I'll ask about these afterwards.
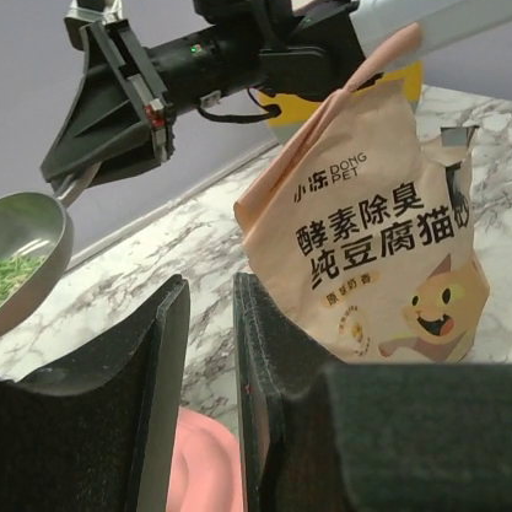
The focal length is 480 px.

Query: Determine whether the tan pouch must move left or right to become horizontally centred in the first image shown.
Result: left
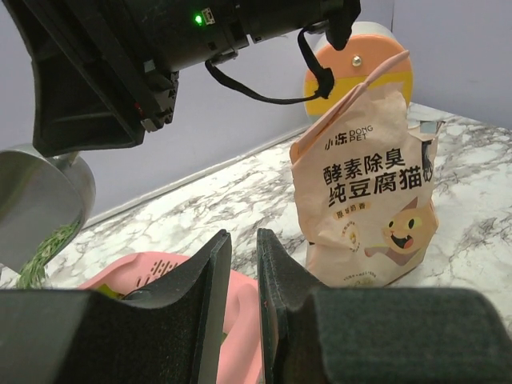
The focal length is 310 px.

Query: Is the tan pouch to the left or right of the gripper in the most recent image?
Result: right
